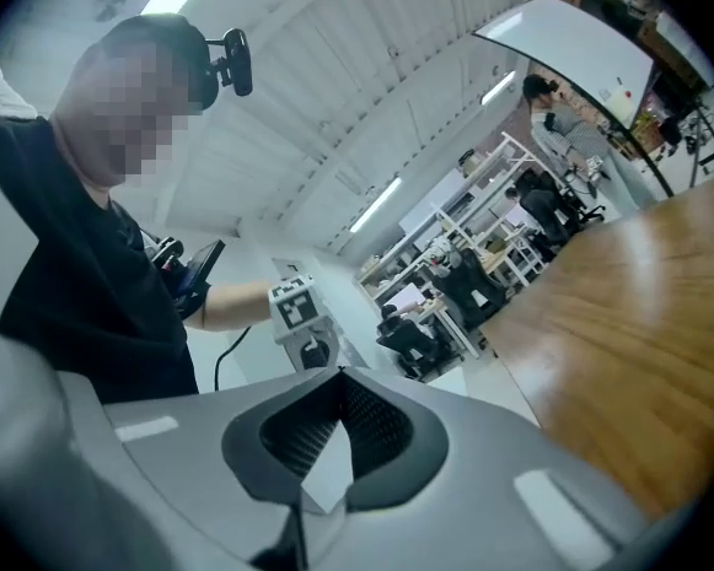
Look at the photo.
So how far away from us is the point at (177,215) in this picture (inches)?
49.5 in
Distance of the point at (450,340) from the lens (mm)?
2279 mm
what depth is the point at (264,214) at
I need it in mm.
2035 mm
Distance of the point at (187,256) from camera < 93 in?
yes
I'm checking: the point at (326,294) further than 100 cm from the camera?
yes
